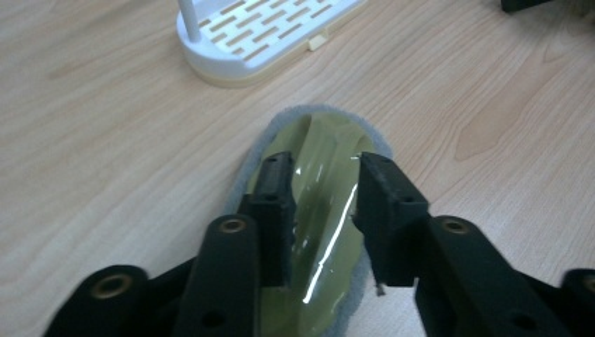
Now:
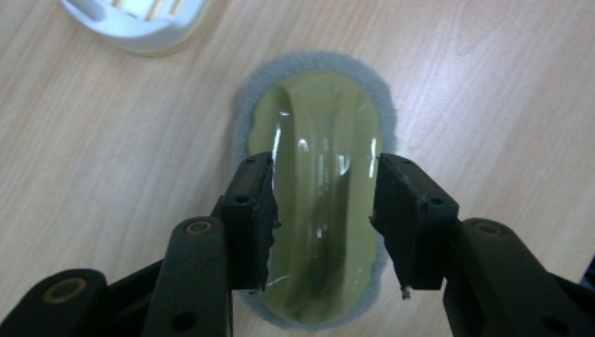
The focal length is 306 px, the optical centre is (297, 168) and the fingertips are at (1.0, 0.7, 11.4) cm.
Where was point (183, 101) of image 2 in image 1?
[221, 120]
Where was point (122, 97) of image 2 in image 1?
[177, 103]
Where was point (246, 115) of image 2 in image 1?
[269, 135]
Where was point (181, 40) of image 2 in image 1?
[241, 78]
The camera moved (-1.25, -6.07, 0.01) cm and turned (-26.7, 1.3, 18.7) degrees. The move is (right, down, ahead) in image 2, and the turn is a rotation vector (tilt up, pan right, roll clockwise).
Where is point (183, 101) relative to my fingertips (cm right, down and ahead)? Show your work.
In image 1: (221, 120)
Lens distortion: small
Without the rotation = (221, 120) rotated by (26.7, -1.3, -18.7) degrees = (159, -12)
Shift in y = -12 − 101 = -113 px
Pixels from centre = -12 − 168 = -180 px
Depth = (focal length × move down − pixels from centre × move ahead) / shift = (306 × (-6.07) − (-180) × 0.01) / (-113) = (-1857.42 − (-1.8)) / (-113) = -1855.62 / (-113) = 16.4 cm
Right of the camera = (x − centre x) × depth / focal length = (183 − 297) × 16.4 / 306 = -6.1 cm
Down from the camera = (y − centre y) × depth / focal length = (101 − 168) × 16.4 / 306 = -3.6 cm
Offset = (right, down, depth) − fingertips = (-6.1, -3.6, 16.4) − (1.0, 0.7, 11.4) = (-7.1, -4.3, 5.0) cm
Between the fingers? no
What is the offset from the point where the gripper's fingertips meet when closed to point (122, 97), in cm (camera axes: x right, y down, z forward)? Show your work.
In image 1: (177, 103)
Lens distortion: small
Without the rotation = (177, 103) rotated by (26.7, -1.3, -18.7) degrees = (99, -16)
Shift in y = -16 − 97 = -113 px
Pixels from centre = -16 − 168 = -184 px
Depth = (focal length × move down − pixels from centre × move ahead) / shift = (306 × (-6.07) − (-184) × 0.01) / (-113) = (-1857.42 − (-1.84)) / (-113) = -1855.58 / (-113) = 16.4 cm
Right of the camera = (x − centre x) × depth / focal length = (122 − 297) × 16.4 / 306 = -9.4 cm
Down from the camera = (y − centre y) × depth / focal length = (97 − 168) × 16.4 / 306 = -3.8 cm
Offset = (right, down, depth) − fingertips = (-9.4, -3.8, 16.4) − (1.0, 0.7, 11.4) = (-10.4, -4.5, 5.0) cm
Between the fingers? no
